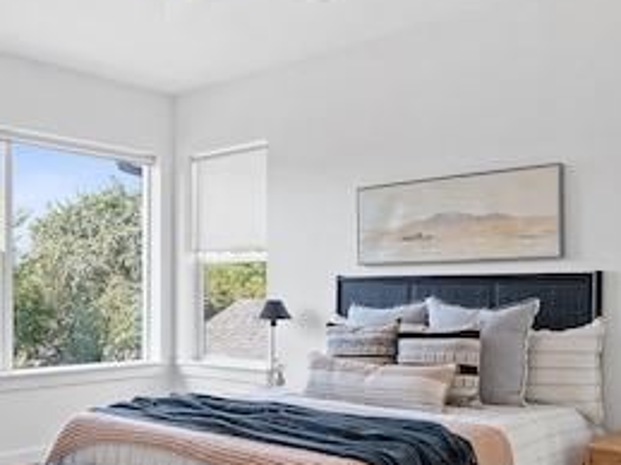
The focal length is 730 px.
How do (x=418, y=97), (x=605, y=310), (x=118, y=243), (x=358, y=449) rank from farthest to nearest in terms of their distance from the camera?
(x=118, y=243) > (x=418, y=97) > (x=605, y=310) > (x=358, y=449)

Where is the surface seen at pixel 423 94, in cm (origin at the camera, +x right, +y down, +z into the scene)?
(67, -81, 464)

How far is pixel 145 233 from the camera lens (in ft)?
19.5

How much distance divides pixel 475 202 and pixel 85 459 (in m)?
2.62

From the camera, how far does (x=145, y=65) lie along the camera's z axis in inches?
207

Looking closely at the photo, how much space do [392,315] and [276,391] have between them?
0.80m

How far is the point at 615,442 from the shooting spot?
3322 millimetres

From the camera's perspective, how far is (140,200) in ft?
19.5

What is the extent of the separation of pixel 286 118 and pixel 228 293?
4.68 feet

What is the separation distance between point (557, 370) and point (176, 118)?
3.72 m

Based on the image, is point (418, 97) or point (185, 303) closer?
point (418, 97)

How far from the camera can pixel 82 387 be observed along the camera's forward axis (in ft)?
17.0

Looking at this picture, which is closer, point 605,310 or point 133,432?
point 133,432

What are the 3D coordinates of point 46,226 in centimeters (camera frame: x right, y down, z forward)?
(-193, -3, 519)

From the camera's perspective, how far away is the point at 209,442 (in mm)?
2552

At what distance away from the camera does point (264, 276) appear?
5485 mm

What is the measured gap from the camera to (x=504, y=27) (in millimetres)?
4337

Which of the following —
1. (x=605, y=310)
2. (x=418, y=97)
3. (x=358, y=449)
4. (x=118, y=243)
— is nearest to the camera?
(x=358, y=449)

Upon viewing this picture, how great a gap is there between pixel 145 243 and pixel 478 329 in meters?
3.14

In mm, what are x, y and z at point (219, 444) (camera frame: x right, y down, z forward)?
(-329, 766, 2520)

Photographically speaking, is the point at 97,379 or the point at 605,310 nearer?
the point at 605,310

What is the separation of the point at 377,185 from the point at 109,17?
1.92 m

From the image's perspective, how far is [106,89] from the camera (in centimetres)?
556
